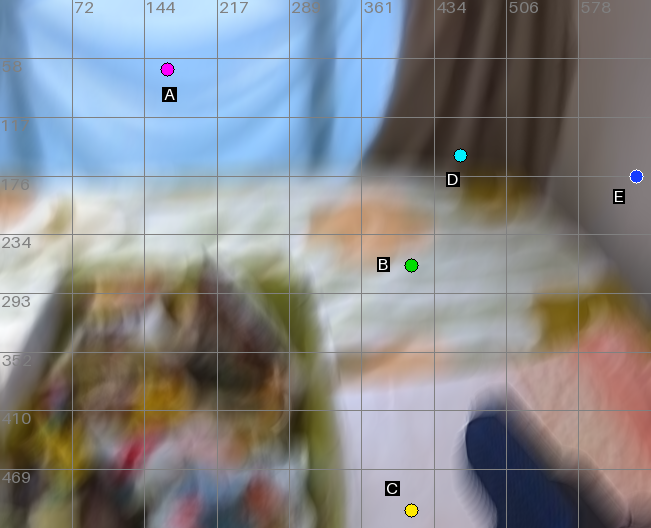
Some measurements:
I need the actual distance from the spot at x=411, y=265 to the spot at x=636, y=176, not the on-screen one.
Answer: About 0.58 meters, straight-line.
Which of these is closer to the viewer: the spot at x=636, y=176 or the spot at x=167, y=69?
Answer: The spot at x=636, y=176 is the nearer one.
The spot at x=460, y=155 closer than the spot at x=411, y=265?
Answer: No.
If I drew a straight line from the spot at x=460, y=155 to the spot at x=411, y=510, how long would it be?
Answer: It's about 1.28 meters.
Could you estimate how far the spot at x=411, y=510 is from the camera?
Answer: Close to 0.47 meters.
